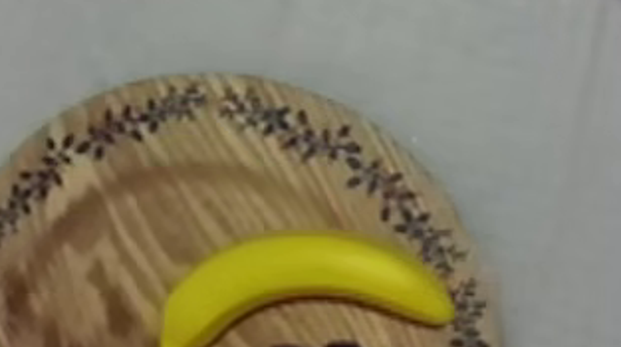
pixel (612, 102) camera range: 40.7 centimetres
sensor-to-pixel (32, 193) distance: 42.5 centimetres
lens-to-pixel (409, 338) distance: 38.9 centimetres
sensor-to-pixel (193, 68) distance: 44.7 centimetres
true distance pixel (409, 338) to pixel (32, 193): 22.7 centimetres
